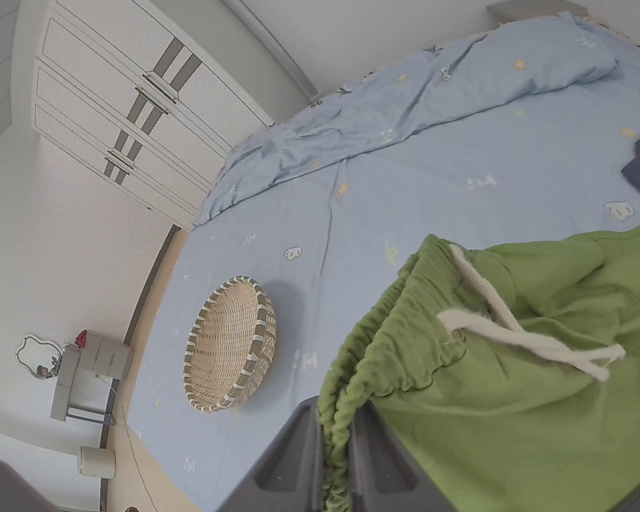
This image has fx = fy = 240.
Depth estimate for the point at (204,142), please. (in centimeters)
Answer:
131.1 centimeters.
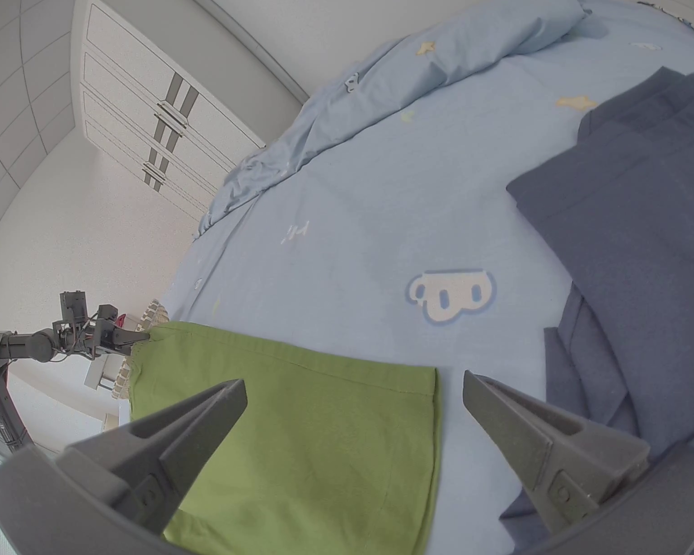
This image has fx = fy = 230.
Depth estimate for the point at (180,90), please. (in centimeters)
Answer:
85.3 centimeters.
